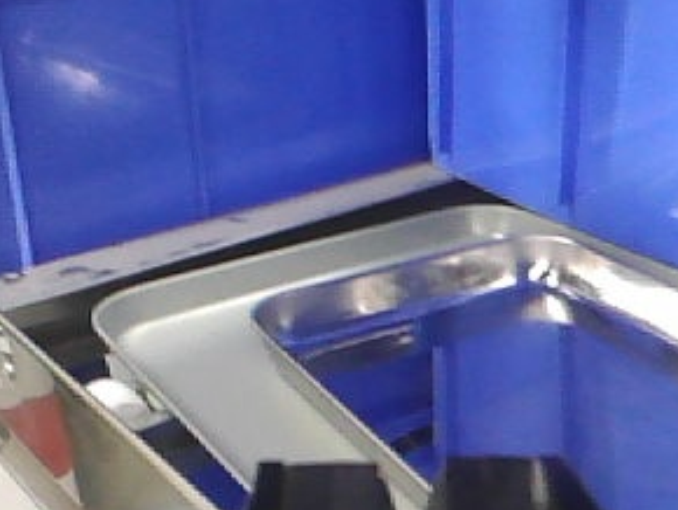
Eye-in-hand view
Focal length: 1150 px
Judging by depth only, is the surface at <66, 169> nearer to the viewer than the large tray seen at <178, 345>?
No.
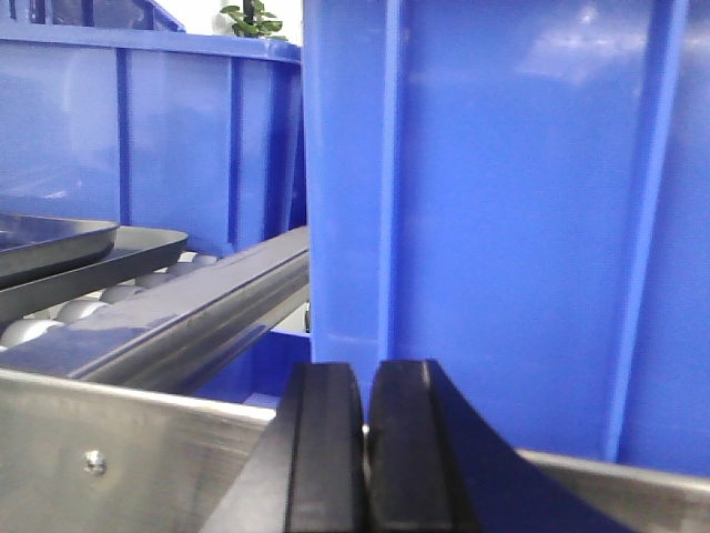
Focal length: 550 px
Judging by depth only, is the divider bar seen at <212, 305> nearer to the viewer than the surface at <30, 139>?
Yes.
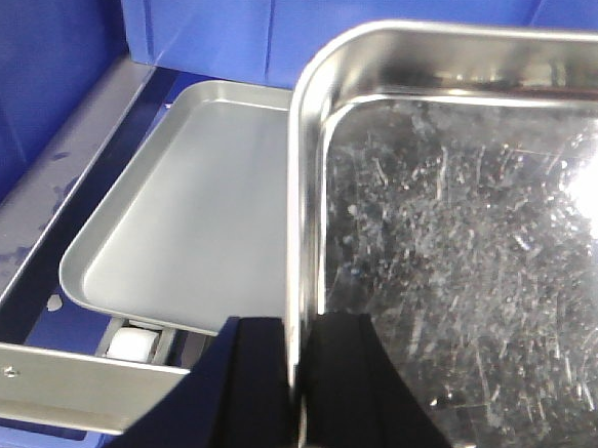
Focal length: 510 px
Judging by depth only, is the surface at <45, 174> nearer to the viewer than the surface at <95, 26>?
Yes.
